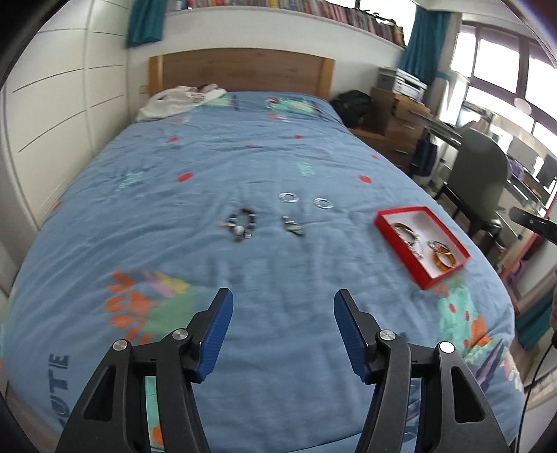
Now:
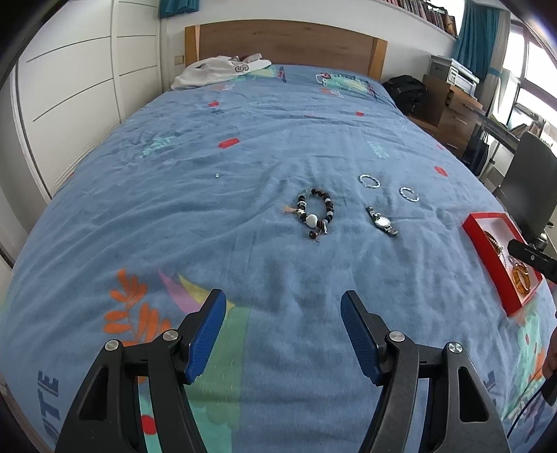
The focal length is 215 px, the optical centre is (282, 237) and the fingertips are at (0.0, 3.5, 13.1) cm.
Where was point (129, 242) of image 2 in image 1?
[118, 253]
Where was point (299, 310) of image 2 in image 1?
[228, 285]
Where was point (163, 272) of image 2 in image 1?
[144, 269]
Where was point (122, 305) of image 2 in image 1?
[118, 293]
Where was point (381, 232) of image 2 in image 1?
[290, 234]
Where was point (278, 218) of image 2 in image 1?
[216, 230]
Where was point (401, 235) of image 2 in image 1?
[306, 234]
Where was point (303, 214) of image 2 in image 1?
[233, 226]
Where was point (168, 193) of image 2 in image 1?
[142, 219]
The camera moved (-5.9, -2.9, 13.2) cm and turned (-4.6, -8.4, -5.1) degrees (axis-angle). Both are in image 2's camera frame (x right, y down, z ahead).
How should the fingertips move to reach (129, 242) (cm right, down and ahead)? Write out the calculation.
In image 1: (118, 253)
Lens distortion: too large to triangulate
Estimated depth ≈ 22.9 cm
Right of the camera ≈ -20.0 cm
Down from the camera ≈ 0.6 cm
Offset = (right, down, depth) - fingertips = (-20.0, 0.6, 22.9) - (0.0, 3.5, 13.1) = (-20.0, -2.9, 9.8) cm
Would closing now pinch that exact spot? no
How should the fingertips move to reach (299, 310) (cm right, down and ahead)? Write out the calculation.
In image 1: (228, 285)
Lens distortion: small
Corrected for the turn = (228, 285) rotated by (4.6, 8.4, 5.1) degrees = (258, 263)
Shift in y = 263 - 310 = -47 px
Pixels from centre = 263 - 237 = 26 px
Depth = (focal length * move down - pixels from centre * move ahead) / shift = (215 * (-2.9) - 26 * 13.2) / (-47) = (-623.5 - 343.2) / (-47) = -966.7 / (-47) = 20.6 cm
Right of the camera ≈ 1.7 cm
Down from the camera ≈ 7.3 cm
Offset = (right, down, depth) - fingertips = (1.7, 7.3, 20.6) - (0.0, 3.5, 13.1) = (1.7, 3.8, 7.5) cm
Would closing now pinch that exact spot? no
